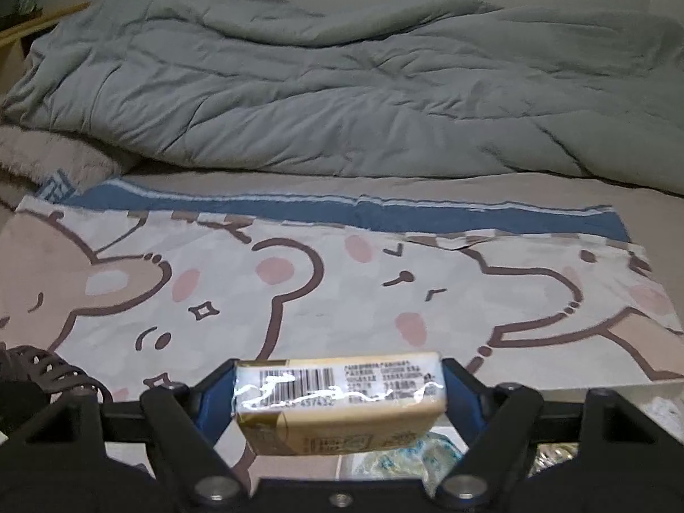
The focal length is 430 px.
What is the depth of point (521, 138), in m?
0.66
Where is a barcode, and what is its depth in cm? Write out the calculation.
Pixel: (298, 386)
Endpoints: (261, 388), (331, 386)
Apparent span = sqrt((331 - 261)^2 + (388 - 386)^2) = 70 px
True span: about 2.1 cm
Distance from the camera = focal length * true span / apparent span = 430 * 2.1 / 70 = 12.9 cm
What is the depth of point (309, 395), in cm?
12.1
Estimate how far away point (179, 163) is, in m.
0.70
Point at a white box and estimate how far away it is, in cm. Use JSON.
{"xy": [676, 393], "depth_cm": 28.9}
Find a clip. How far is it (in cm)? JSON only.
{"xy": [46, 370], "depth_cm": 18.5}
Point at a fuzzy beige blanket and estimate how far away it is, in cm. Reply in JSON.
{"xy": [24, 152], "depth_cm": 59.3}
